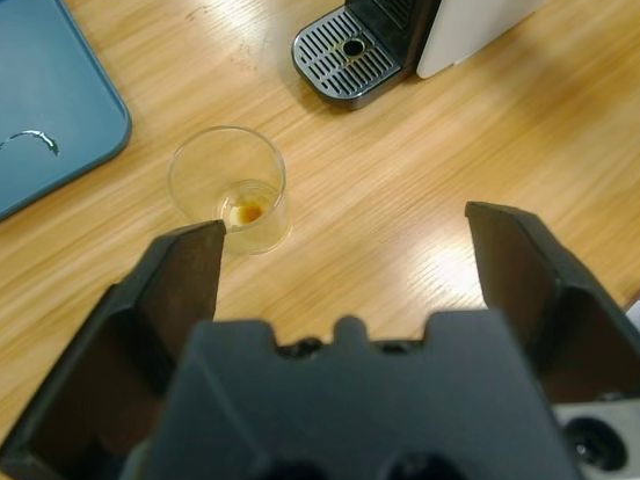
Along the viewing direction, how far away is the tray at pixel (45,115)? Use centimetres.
~29.8cm.
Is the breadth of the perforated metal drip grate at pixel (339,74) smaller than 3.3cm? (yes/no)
No.
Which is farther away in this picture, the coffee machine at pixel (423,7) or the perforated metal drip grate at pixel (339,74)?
The perforated metal drip grate.
